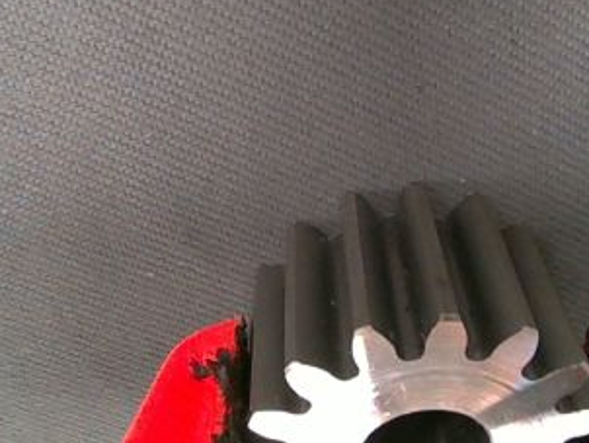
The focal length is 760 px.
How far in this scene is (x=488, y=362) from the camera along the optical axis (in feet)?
0.253

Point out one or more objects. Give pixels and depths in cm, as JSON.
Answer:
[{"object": "smaller gear", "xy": [340, 416], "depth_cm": 8.0}]

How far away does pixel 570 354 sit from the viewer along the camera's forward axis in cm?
8.0

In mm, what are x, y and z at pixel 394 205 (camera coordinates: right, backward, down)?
(13, -99, -2)

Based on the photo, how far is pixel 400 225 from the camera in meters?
0.094

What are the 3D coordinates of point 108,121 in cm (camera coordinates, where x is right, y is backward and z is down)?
(-2.2, -9.2, -1.2)

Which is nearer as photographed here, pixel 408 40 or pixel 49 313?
pixel 408 40

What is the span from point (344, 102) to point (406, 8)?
1.3 cm

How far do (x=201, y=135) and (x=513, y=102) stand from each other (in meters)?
0.038

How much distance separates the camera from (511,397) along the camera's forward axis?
3.15 inches

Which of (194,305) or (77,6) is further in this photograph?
(194,305)

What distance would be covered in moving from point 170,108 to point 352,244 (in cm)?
2.7

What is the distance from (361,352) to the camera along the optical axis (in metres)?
0.076

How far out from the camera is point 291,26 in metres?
0.085

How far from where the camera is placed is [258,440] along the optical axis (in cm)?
8.5

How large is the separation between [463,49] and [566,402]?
0.041m

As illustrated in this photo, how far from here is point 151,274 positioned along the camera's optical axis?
0.106 meters
